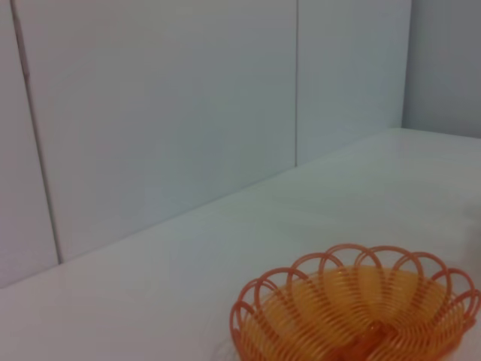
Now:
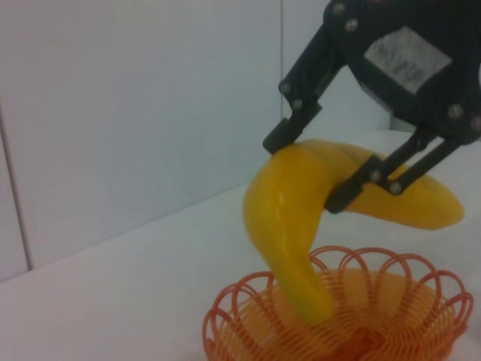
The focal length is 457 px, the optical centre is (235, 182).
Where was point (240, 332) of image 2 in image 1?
[263, 323]
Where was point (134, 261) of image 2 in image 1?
[158, 256]
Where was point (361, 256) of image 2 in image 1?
[376, 253]
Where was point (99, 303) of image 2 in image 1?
[128, 295]
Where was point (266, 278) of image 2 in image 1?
[286, 274]
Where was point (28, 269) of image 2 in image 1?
[60, 263]
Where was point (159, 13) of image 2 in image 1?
[182, 20]
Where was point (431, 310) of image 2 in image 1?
[442, 306]
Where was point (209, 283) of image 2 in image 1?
[230, 277]
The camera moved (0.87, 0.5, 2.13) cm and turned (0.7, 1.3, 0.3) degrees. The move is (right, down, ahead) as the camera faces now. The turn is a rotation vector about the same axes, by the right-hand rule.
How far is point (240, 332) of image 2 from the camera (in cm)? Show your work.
In image 1: (263, 323)
Lens distortion: small
With the camera's turn undone = (263, 323) rotated by (-0.7, -1.3, -0.3) degrees = (253, 329)
Disparity in x = 253 - 240 = 13 px
Pixels from centre = 253 - 235 = 18 px
Depth = (focal length · move right - pixels from centre · move ahead) / disparity = (457 · 0.87 - 18 · 2.13) / 13 = (397.59 - 38.34) / 13 = 359.25 / 13 = 27.6 cm
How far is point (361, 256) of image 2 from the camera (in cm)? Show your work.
In image 1: (376, 253)
Lens distortion: small
With the camera's turn undone = (376, 253) rotated by (-0.7, -1.3, -0.3) degrees = (365, 258)
Disparity in x = 365 - 361 = 4 px, too small to triangulate
Depth by eye ≈ 42.3 cm
